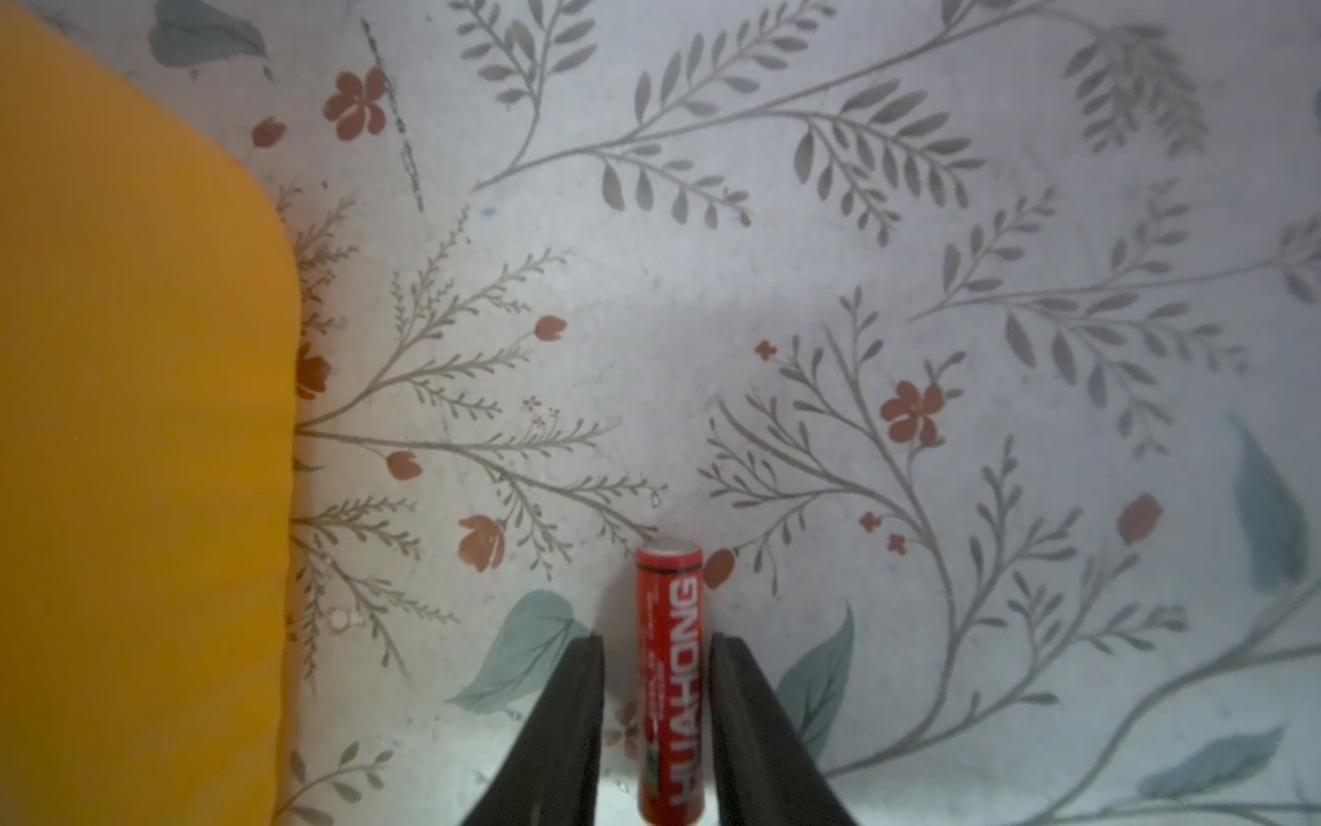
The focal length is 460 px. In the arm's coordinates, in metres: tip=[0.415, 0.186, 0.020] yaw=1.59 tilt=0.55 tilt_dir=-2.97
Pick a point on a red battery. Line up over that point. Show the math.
Red battery: pixel (669, 593)
Going straight down, the gripper lands at: (657, 668)
Offset right in the image ≈ 0.003 m
Offset up in the image ≈ 0.017 m
Image right, in the arm's axes = (cos(yaw), sin(yaw)) = (cos(1.59), sin(1.59)) = (-0.019, 1.000)
Image up, in the arm's axes = (-sin(yaw), cos(yaw)) = (-1.000, -0.019)
Move = offset right × image right + offset up × image up = 0.003 × (-0.019, 1.000) + 0.017 × (-1.000, -0.019) = (-0.017, 0.003) m
Target = tip + move = (0.415, 0.186) + (-0.017, 0.003) = (0.398, 0.189) m
Distance to move = √((-0.017)² + 0.003²) = 0.017 m
Already lined up (within 0.02 m)? 0.017 < 0.02, so yes
